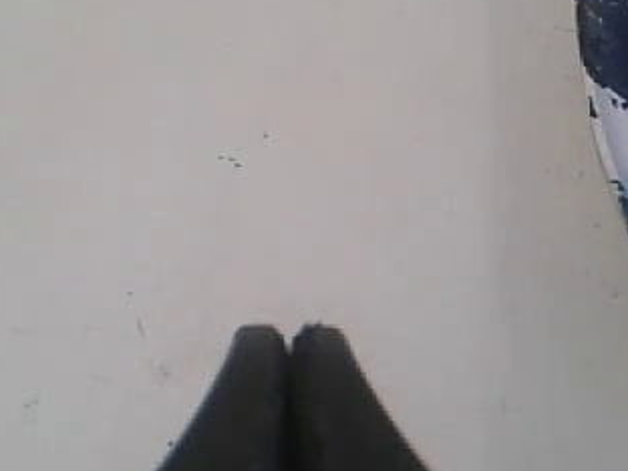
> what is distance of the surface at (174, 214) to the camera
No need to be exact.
31 centimeters
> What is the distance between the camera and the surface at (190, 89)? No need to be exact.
34 centimeters
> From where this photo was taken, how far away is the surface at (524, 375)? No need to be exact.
27 centimeters
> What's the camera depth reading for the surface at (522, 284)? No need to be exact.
29 centimeters
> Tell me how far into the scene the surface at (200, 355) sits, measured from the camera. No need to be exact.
27 centimeters
